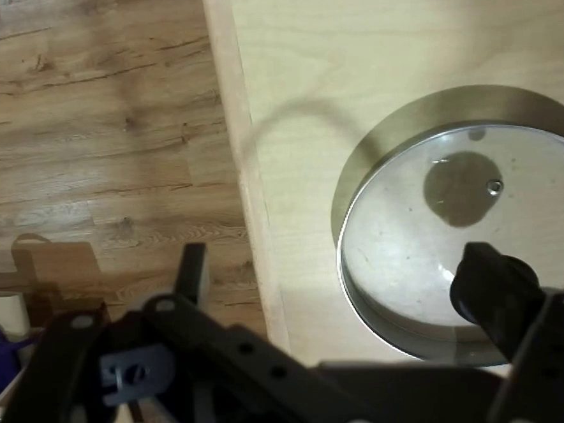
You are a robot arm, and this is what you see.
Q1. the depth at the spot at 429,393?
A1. 3.6 inches

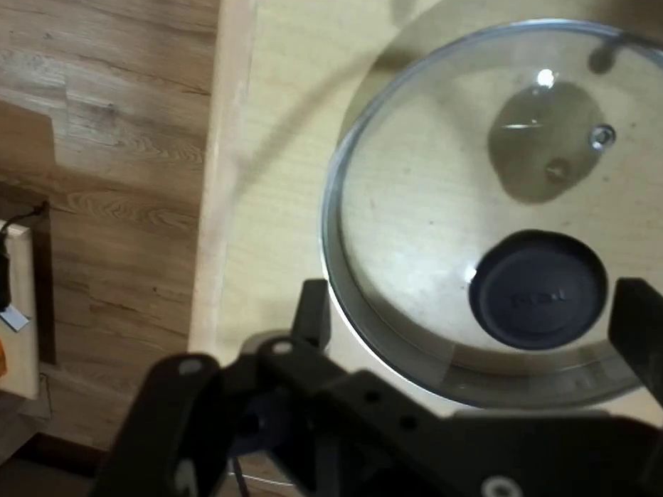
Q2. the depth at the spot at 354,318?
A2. 11.6 inches

